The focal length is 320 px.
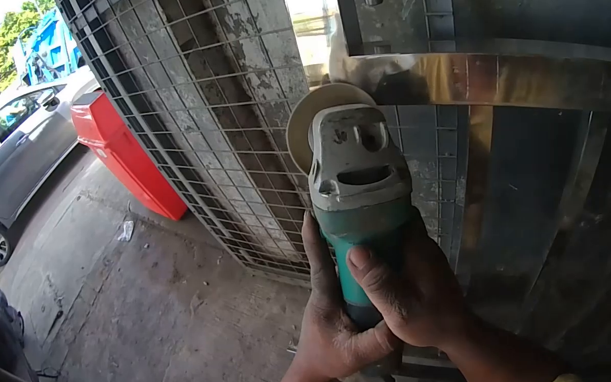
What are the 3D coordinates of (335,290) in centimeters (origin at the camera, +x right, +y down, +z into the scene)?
(2.4, 8.4, 25.7)

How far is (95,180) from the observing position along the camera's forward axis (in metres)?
2.019

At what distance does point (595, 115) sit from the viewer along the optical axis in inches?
7.78

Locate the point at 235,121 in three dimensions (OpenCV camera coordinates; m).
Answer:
(-0.153, -0.148, 0.663)

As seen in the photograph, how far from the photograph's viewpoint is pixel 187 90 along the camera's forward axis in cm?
60.2

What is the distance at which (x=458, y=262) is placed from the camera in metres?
0.398

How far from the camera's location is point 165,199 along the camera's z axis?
1331 mm

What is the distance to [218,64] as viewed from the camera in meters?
0.587

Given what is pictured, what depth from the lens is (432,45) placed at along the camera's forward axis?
0.304 meters

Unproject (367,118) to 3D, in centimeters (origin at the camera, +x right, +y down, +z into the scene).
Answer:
(4.5, -5.2, 22.2)

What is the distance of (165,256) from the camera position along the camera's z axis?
1359mm

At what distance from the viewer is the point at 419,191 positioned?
2.245 ft
